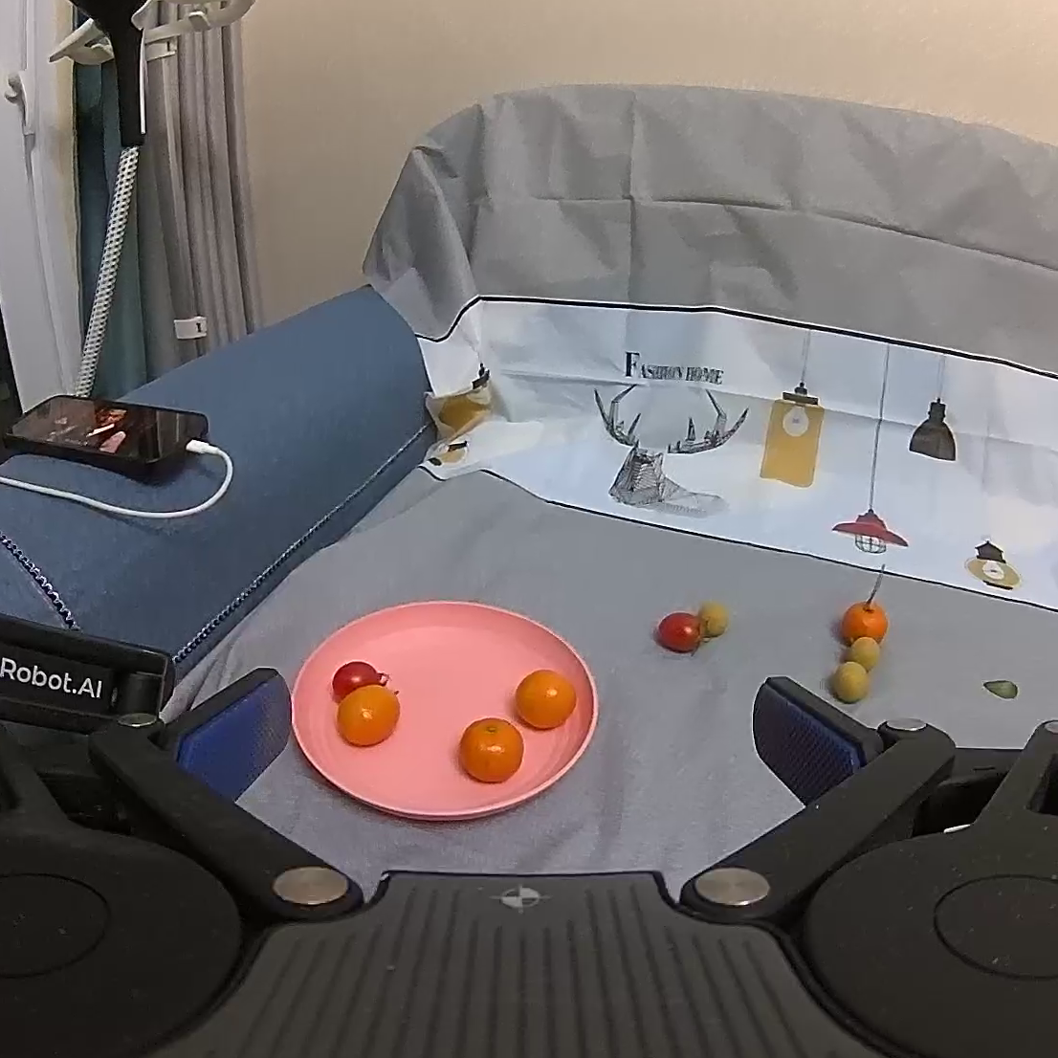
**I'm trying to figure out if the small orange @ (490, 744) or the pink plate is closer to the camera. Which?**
The small orange

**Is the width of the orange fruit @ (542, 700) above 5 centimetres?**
Nope

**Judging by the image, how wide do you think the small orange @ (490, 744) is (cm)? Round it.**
About 4 centimetres

